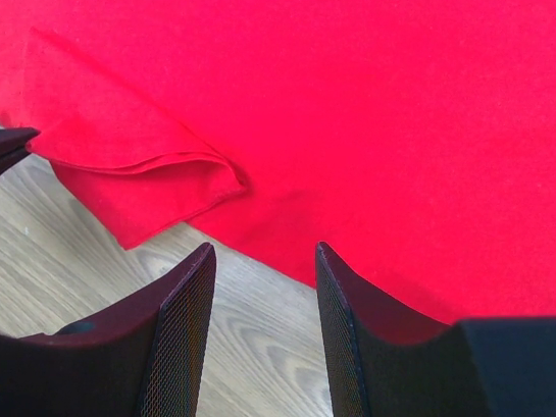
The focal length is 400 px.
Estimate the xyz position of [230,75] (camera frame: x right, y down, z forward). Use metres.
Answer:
(-0.030, -0.083, 0.249)

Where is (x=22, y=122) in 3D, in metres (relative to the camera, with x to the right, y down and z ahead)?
(-0.170, -0.057, 0.264)

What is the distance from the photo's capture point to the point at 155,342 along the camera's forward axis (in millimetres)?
81

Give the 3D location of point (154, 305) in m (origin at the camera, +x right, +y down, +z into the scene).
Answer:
(-0.028, 0.022, 0.090)

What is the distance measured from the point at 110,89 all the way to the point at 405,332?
0.841ft

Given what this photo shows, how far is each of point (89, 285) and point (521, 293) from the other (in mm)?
274

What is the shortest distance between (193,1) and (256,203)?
0.14 metres

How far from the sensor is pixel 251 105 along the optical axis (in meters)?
0.25

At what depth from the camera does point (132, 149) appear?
0.818ft

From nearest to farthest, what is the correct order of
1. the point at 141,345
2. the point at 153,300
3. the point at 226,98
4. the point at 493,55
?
the point at 141,345 < the point at 153,300 < the point at 493,55 < the point at 226,98

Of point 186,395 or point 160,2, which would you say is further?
point 160,2

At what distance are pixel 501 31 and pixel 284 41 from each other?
12.0 centimetres

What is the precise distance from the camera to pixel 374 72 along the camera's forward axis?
0.745 feet

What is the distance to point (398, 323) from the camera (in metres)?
0.08

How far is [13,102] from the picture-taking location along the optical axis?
0.903ft

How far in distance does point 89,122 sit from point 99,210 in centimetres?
5.7

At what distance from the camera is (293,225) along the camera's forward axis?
24.2 centimetres

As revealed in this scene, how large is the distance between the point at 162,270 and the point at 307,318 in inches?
3.98

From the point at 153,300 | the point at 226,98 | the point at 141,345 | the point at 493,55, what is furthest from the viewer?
the point at 226,98

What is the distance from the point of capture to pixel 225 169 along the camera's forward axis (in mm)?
247

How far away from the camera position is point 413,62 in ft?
0.73

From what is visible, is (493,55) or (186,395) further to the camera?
(493,55)
